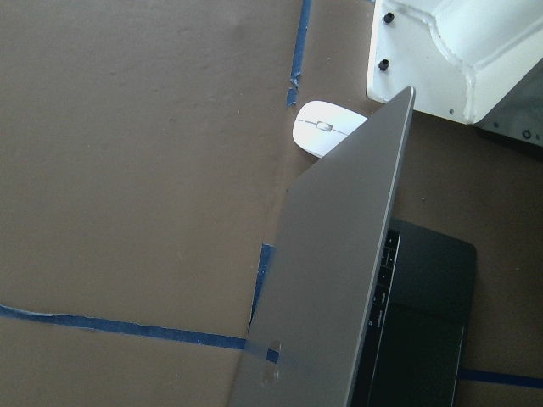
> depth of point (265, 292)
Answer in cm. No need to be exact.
~34cm
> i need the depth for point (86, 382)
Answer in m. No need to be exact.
~0.31m
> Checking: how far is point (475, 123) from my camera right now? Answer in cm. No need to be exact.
~43cm
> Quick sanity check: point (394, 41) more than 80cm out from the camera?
no
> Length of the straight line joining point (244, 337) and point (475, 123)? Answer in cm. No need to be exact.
~33cm
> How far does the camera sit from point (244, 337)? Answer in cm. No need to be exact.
~35cm
